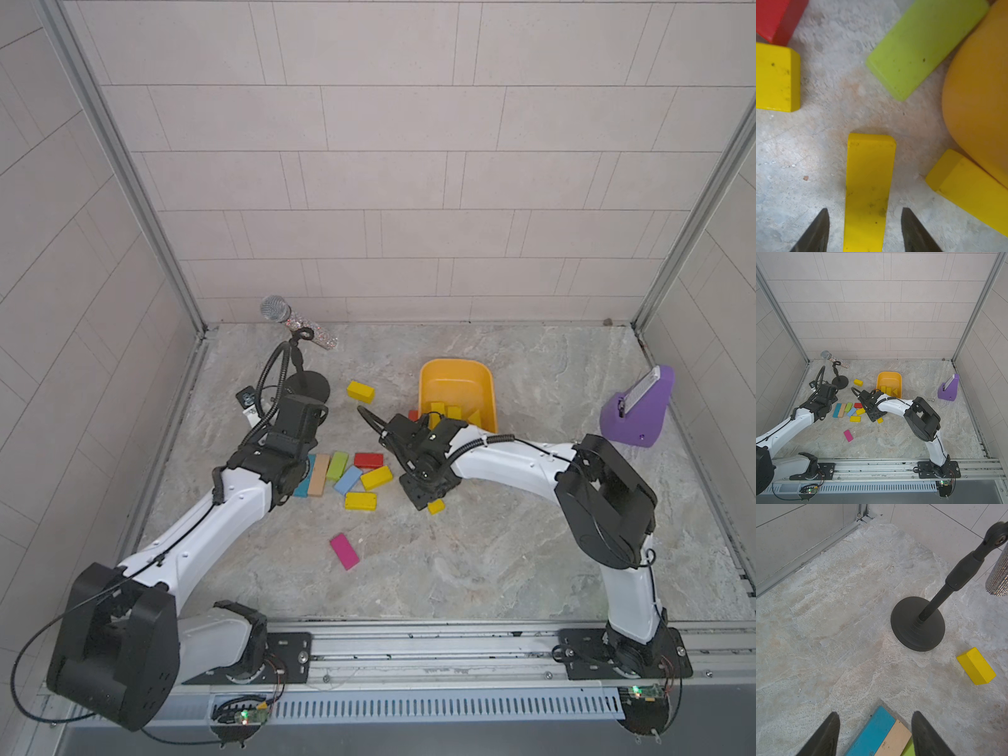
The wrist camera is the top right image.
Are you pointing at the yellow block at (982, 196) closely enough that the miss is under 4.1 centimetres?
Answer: no
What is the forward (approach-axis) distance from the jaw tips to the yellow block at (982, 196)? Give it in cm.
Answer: about 1.0 centimetres
